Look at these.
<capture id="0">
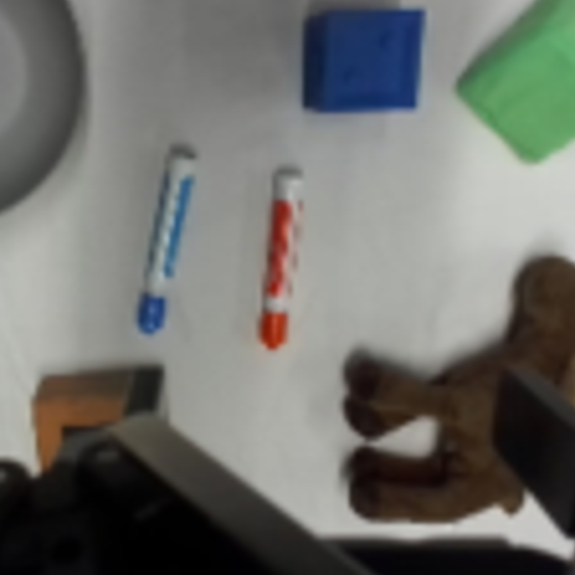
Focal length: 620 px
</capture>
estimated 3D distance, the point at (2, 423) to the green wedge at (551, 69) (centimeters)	44.5
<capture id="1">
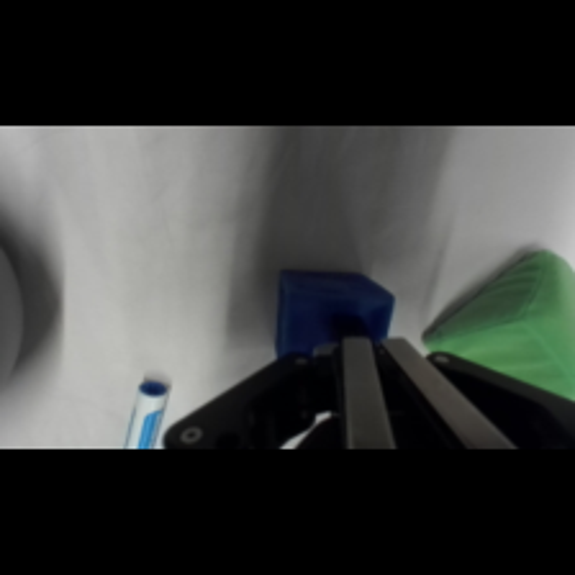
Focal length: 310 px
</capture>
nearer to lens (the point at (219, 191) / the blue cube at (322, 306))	blue cube at (322, 306)
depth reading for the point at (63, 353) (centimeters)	20.4
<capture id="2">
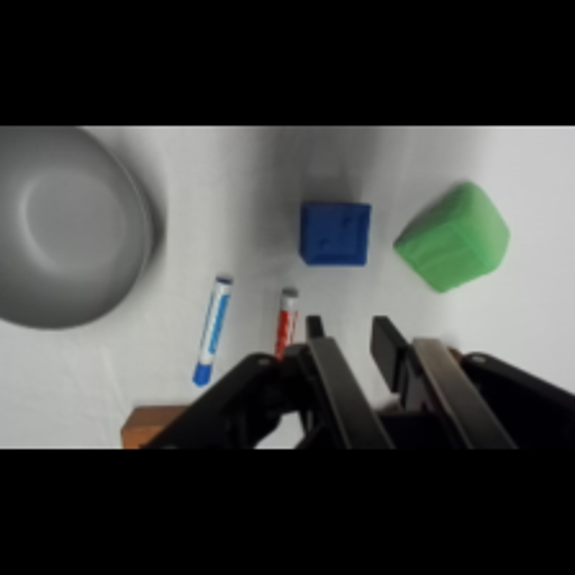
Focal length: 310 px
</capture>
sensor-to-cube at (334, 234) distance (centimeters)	28.4
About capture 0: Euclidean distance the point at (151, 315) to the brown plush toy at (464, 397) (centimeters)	23.4
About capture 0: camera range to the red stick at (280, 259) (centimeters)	43.3
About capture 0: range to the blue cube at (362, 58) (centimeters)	37.2
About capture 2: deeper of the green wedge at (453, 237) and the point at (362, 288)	point at (362, 288)
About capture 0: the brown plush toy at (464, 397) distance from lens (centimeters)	47.0
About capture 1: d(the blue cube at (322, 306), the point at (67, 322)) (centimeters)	16.6
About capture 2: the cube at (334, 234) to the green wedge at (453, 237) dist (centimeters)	12.1
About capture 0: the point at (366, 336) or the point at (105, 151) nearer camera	point at (105, 151)
